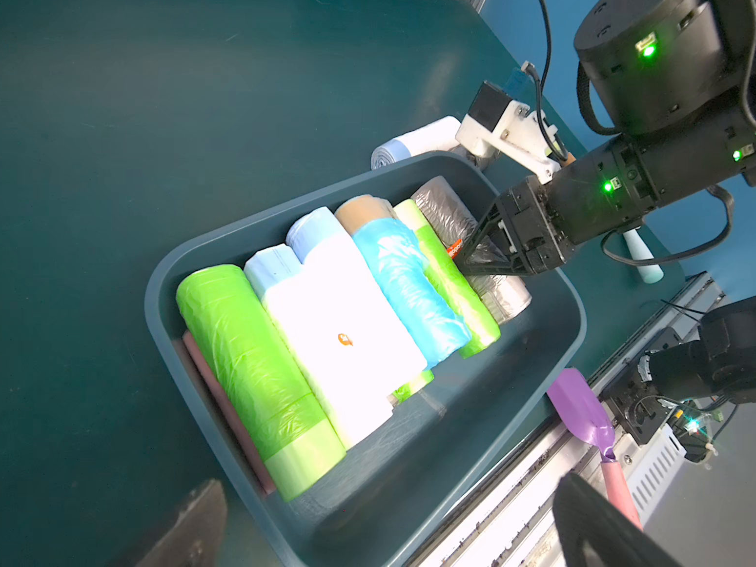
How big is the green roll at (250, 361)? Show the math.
Real size ≈ 14.2 cm
Edges: (200, 270), (317, 480)
Size in the image = √((317 − 200)² + (480 − 270)²) = 240 px
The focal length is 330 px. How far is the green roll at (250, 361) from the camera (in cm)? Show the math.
Depth = focal length × real size ÷ size in the image = 330 × 14.2 ÷ 240 = 19.5 cm
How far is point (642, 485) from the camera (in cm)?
37.3
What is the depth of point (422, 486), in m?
0.253
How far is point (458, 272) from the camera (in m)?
0.310
